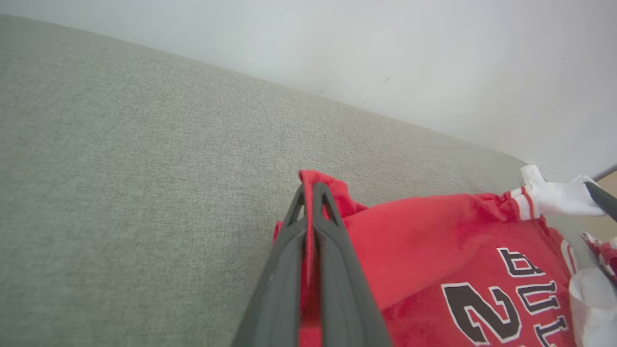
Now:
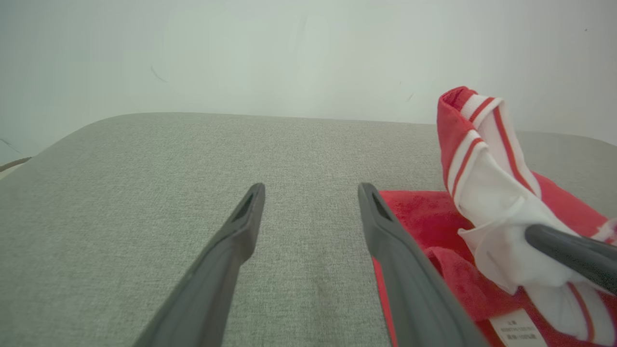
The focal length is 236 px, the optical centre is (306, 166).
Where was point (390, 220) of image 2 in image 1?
on the gripper
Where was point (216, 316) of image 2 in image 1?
on the gripper
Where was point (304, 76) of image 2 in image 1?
[273, 19]
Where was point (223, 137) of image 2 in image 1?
[138, 103]
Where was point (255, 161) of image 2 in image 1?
[192, 168]
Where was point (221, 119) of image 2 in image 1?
[138, 62]
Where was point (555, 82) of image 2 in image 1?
[513, 102]
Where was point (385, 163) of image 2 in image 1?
[373, 191]
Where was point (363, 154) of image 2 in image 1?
[347, 172]
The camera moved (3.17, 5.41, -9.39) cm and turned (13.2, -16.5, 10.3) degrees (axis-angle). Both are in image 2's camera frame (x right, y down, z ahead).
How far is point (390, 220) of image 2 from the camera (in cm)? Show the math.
Match in image 1: it moves with the camera, so can't triangulate
Estimated depth ≈ 8.3 cm
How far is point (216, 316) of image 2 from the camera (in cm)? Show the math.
Match in image 1: it moves with the camera, so can't triangulate
Estimated depth ≈ 6.1 cm
